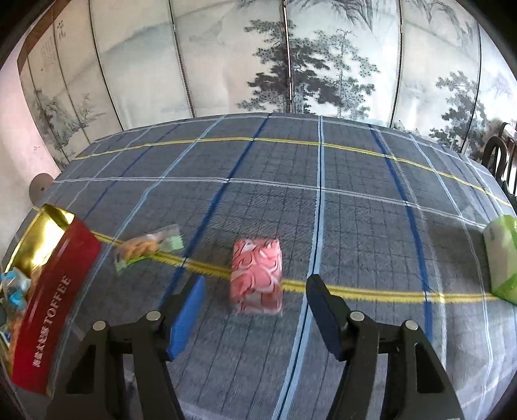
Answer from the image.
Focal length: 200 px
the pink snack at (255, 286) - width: 3.1 cm
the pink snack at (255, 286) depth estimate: 11.5 cm
